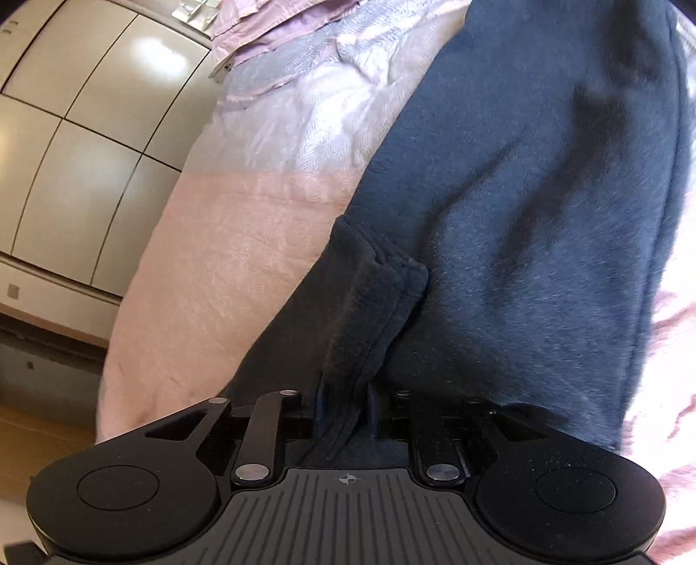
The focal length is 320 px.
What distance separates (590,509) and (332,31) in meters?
0.742

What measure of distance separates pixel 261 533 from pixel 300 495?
0.012m

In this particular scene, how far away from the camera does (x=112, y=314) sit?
6.078 feet

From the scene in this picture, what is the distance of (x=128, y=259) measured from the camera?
1836 mm

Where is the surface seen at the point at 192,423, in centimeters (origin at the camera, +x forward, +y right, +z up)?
(7.6, -4.3, -3.2)

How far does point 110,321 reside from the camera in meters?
1.856

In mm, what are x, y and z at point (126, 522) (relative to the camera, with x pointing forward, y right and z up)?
(36, -38, -37)

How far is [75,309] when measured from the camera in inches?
65.03

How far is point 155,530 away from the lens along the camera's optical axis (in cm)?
3.7

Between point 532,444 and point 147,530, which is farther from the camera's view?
point 532,444

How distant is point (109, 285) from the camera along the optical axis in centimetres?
179.3

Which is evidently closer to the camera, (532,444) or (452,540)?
(452,540)

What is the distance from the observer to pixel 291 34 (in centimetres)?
52.5

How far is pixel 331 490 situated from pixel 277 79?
0.743 meters

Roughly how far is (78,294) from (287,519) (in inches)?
96.95

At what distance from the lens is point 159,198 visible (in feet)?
6.018

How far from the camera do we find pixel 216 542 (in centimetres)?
3.8

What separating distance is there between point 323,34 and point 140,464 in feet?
2.444

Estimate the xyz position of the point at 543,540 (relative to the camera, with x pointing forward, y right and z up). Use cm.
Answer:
(3.7, 3.3, -4.0)

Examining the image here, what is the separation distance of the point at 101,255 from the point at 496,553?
2411 millimetres
